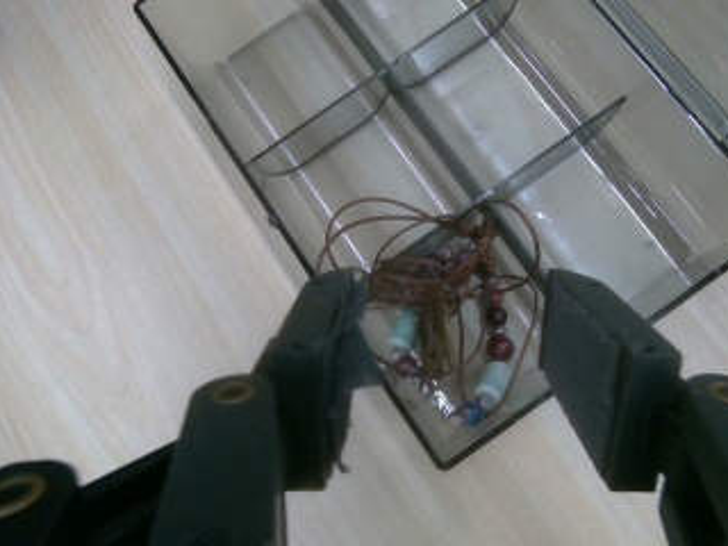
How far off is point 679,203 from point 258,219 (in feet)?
0.539

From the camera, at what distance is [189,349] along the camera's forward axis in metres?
0.202

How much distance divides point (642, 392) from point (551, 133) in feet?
0.481

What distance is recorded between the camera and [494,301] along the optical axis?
6.95 inches

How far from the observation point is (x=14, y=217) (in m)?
0.223

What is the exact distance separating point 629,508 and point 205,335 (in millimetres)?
171

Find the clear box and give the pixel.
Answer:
[299,87]

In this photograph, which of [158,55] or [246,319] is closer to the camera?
[246,319]

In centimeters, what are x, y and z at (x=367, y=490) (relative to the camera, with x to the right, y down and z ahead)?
(0.2, 8.0, 18.3)

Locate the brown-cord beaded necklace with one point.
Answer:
(440, 312)

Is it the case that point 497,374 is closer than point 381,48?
Yes

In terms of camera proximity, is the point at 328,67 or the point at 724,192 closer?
the point at 724,192

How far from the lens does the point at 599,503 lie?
17.0 cm

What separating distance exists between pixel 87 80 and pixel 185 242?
0.089m

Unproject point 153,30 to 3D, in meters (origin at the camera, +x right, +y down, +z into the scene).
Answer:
(-0.090, -0.104, 0.219)

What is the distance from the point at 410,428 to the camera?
18.3cm

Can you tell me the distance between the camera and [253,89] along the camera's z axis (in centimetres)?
21.3

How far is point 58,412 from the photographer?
0.207m

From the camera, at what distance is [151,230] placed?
0.211 m
